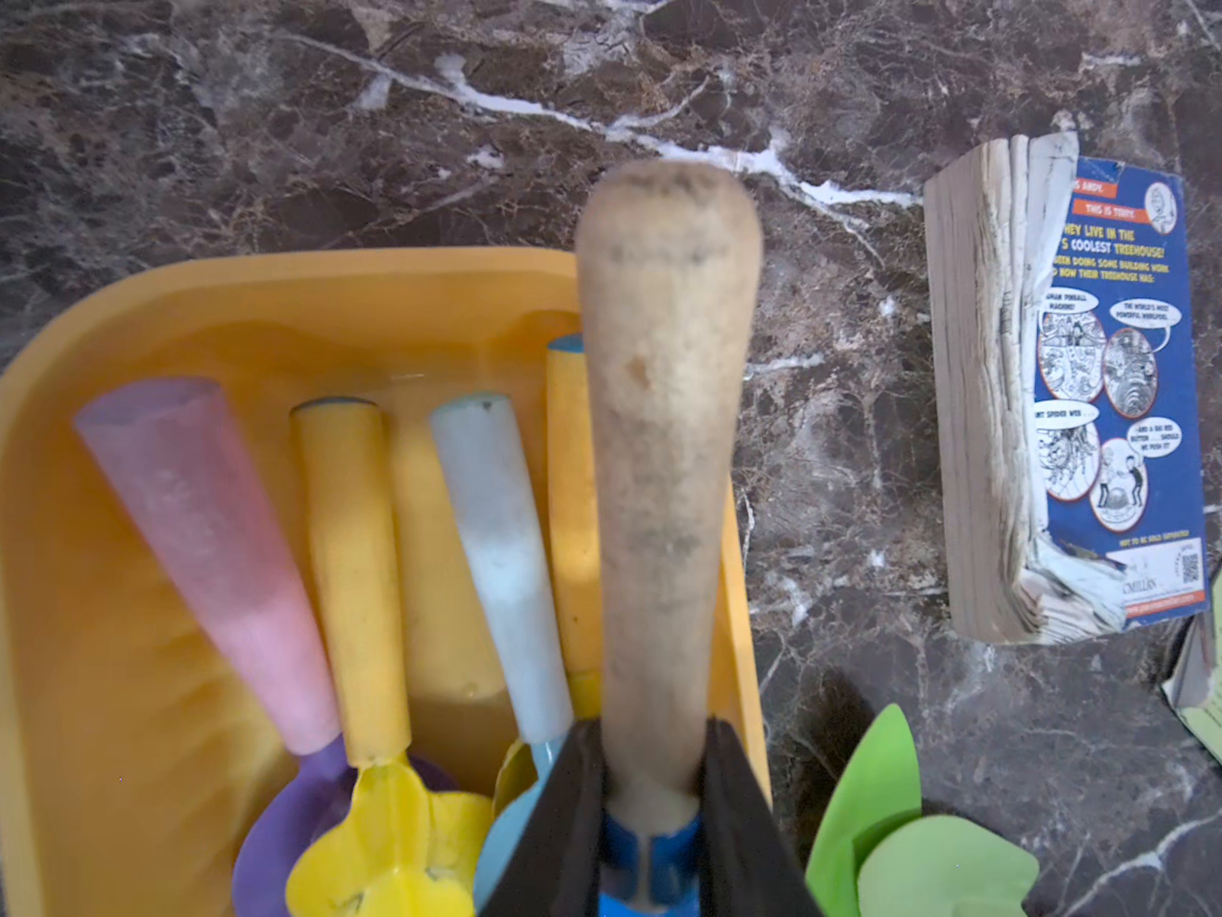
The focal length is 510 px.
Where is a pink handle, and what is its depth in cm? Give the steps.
Position in the image: (205, 539)
Opposite edges: (132, 383), (338, 719)
Apparent size = sqrt((338 - 132)^2 + (719 - 383)^2) = 394 px
Real size ≈ 9.8 cm
Depth = focal length * real size / apparent size = 510 * 9.8 / 394 = 12.7 cm
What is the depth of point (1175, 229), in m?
0.245
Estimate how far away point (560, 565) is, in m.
0.156
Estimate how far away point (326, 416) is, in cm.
15.5
